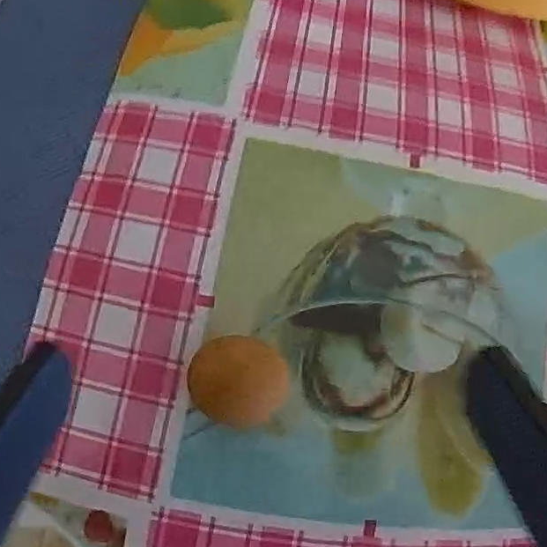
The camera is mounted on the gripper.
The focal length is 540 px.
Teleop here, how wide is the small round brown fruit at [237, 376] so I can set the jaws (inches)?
1.0 inches.
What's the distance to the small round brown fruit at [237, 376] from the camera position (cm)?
13.1 centimeters.
